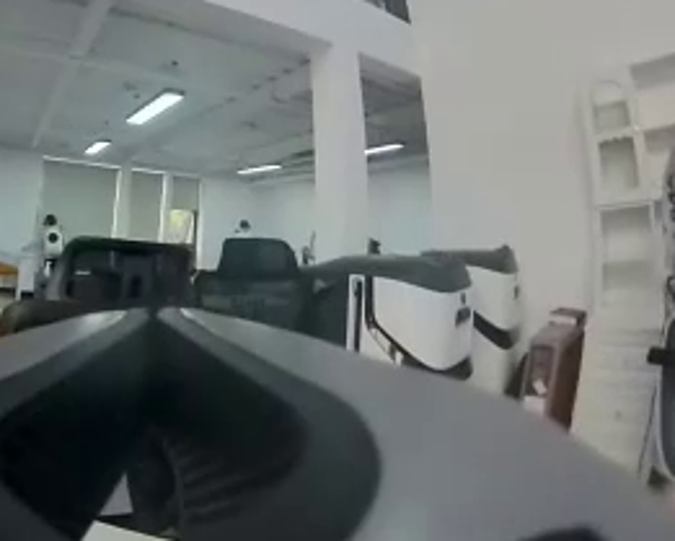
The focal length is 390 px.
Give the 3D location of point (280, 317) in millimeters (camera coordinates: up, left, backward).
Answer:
(-197, 228, -1722)

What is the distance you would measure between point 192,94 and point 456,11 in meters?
2.56

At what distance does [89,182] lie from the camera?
4.99 metres

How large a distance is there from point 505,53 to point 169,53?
244.3 centimetres

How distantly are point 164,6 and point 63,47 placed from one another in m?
1.43

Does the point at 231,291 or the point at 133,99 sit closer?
the point at 231,291

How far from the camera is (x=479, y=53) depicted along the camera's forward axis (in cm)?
250.0

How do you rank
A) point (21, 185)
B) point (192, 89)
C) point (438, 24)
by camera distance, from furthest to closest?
point (21, 185) > point (192, 89) > point (438, 24)

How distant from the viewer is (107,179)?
5.14 metres

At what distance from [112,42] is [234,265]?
2107 mm

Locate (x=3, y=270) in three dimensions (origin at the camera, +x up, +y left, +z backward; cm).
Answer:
(-40.7, 489.8, -465.7)

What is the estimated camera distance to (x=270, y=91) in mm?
3435

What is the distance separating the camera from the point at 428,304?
1686mm

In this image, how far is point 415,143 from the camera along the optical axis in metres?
4.52

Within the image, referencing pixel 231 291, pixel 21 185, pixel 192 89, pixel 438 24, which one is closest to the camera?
pixel 231 291

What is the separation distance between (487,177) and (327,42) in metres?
1.31

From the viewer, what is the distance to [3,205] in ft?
14.09

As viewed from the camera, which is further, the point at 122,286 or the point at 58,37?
the point at 58,37

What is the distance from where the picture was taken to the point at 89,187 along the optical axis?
16.409 feet

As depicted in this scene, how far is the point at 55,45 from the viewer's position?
2.07m

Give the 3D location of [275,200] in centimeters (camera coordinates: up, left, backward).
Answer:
(98.7, 86.2, -573.6)

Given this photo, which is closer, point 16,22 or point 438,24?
point 16,22

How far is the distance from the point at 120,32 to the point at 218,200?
3264 mm
